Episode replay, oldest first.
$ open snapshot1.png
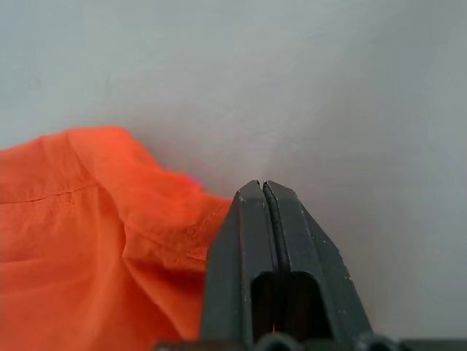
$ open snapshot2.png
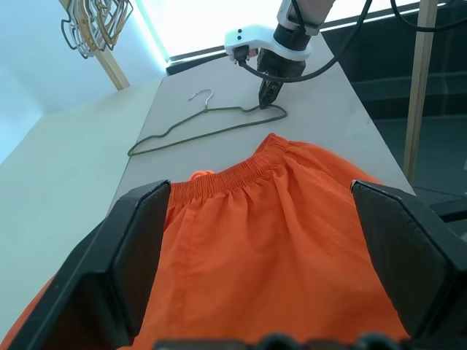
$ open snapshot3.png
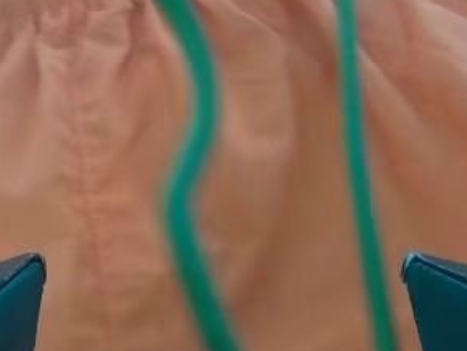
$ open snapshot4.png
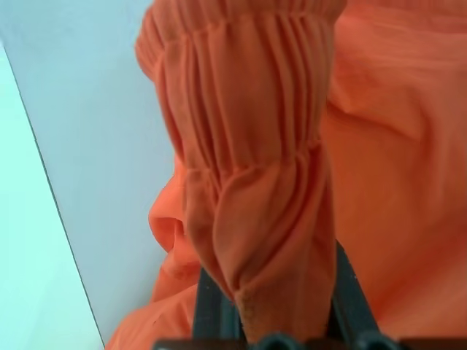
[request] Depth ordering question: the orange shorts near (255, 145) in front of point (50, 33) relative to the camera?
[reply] yes
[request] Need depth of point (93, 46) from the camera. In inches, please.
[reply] 11.1
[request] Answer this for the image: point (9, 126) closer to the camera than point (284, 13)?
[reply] no
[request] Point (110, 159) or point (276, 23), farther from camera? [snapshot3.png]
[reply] point (276, 23)
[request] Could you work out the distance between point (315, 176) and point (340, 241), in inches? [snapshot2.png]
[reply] 3.2
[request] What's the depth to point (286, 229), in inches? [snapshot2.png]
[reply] 10.8
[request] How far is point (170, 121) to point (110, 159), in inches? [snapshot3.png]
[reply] 1.1
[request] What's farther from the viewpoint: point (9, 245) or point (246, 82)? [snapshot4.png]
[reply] point (9, 245)
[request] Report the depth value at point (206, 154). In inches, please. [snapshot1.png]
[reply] 5.4
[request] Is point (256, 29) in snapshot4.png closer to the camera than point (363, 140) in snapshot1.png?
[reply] yes
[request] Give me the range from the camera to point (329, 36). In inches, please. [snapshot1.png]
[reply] 5.0
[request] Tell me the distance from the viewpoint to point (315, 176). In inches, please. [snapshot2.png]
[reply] 11.8
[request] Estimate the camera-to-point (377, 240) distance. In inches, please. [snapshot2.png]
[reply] 3.4
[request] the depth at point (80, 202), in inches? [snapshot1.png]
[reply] 5.4
